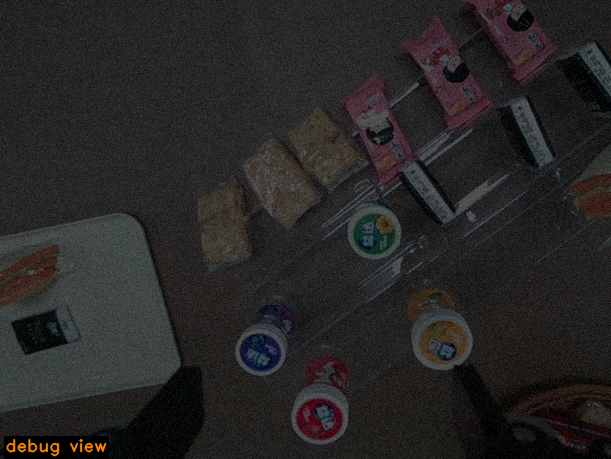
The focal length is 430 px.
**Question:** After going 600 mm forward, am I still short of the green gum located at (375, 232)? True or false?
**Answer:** false

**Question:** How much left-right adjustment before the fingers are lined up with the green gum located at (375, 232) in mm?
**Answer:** 25 mm right

